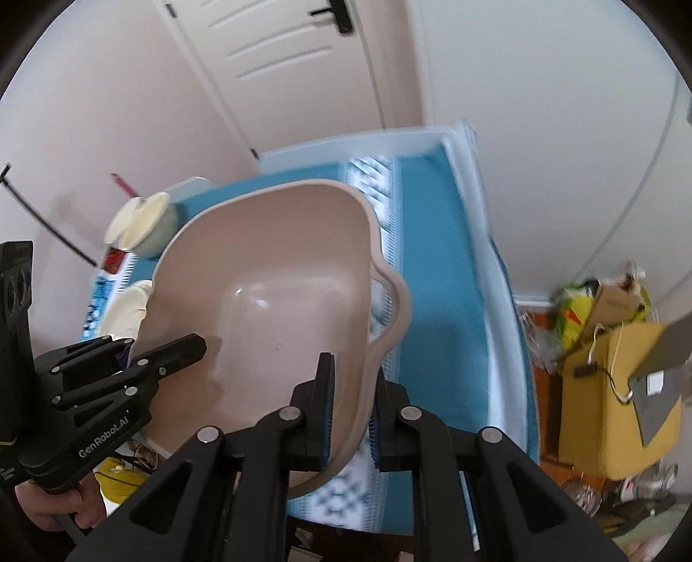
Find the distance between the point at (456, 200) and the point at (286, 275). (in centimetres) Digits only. 18.6
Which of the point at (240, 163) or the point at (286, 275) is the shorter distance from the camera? point at (286, 275)
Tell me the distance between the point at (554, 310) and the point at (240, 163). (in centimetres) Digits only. 180.3
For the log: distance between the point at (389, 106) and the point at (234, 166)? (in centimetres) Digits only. 94.9
